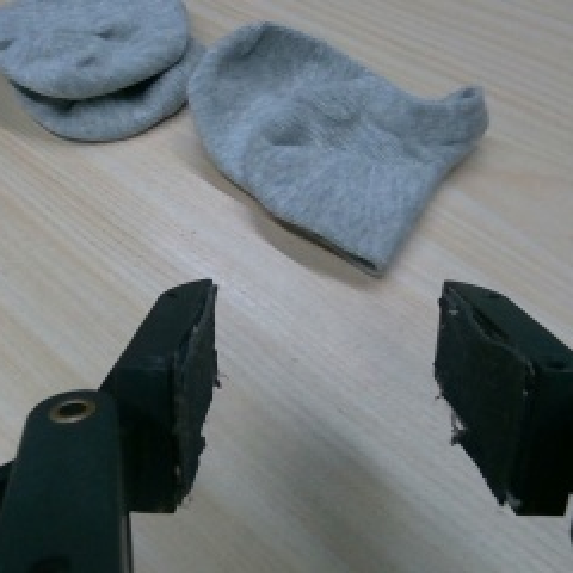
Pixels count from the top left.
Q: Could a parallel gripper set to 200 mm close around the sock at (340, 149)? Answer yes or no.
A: Yes
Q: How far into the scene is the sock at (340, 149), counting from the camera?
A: The sock at (340, 149) is at a depth of 179 mm.
